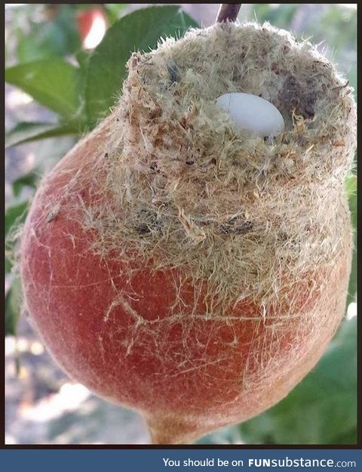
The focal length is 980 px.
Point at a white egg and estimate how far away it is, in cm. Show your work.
Location: (253, 113)
Endpoints: (219, 97), (283, 128)
Span in the image = sqrt((283 - 219)^2 + (128 - 97)^2) = 71 px
Real span ≈ 1.3 cm
Distance from the camera = focal length * real span / span in the image = 980 * 1.3 / 71 = 17.9 cm
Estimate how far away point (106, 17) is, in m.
0.253
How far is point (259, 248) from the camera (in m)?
0.172
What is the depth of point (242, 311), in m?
0.173
